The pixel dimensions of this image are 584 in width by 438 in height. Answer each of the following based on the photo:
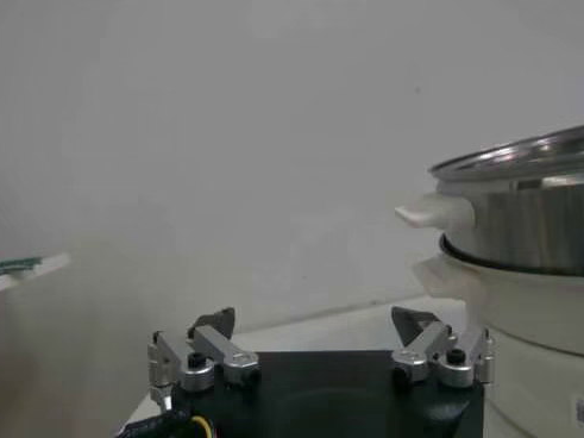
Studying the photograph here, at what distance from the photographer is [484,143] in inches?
23.90

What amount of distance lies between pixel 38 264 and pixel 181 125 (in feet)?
0.982

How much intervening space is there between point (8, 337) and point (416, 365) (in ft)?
2.846

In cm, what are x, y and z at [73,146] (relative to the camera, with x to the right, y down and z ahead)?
(-38.3, -12.6, 68.2)

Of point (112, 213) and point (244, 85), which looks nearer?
point (244, 85)

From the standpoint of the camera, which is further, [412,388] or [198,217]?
[198,217]

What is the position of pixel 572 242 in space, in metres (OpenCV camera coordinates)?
(0.168, 0.014, 0.231)

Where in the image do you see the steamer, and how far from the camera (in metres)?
[576,226], 0.227 metres

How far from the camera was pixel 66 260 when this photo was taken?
581 millimetres

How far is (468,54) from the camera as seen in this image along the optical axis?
59.0cm

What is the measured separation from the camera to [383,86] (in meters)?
0.612

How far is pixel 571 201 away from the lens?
0.225 m

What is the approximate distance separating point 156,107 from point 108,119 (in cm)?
8.8

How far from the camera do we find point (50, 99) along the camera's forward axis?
0.674 metres

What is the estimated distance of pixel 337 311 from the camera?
2.198ft

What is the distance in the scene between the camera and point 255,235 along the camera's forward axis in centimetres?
67.0

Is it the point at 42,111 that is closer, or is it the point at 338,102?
the point at 338,102

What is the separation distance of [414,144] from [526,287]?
0.397m
